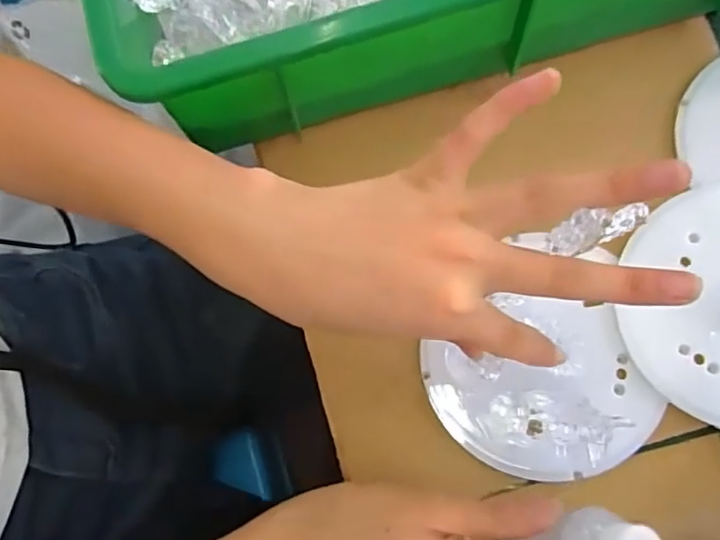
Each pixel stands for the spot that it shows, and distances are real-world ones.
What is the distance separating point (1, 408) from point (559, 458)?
13.04 inches

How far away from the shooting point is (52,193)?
288 millimetres

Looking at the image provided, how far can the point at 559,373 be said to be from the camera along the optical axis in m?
0.302

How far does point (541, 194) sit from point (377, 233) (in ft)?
0.199

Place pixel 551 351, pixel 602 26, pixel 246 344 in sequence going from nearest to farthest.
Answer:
pixel 551 351 < pixel 602 26 < pixel 246 344

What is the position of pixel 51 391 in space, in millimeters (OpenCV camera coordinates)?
(-207, 83, 396)

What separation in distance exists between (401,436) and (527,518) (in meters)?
0.082

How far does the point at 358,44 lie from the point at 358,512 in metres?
0.215

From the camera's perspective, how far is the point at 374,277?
0.217 meters

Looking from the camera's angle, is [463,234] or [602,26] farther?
[602,26]

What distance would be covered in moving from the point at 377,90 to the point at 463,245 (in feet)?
0.548

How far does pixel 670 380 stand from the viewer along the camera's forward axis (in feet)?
0.992

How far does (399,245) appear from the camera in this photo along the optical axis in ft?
0.717

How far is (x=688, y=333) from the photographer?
0.305 meters

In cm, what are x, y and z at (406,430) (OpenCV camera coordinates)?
(2.5, 8.6, 31.0)

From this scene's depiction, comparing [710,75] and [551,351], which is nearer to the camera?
[551,351]

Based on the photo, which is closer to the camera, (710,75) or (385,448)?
(385,448)

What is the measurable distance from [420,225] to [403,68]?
0.474 ft

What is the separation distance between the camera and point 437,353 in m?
0.315

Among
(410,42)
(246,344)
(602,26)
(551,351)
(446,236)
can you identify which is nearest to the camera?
(446,236)

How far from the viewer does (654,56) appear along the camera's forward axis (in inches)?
14.47

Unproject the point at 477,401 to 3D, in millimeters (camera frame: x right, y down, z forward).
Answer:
(62, 70, 307)

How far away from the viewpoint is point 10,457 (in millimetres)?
358
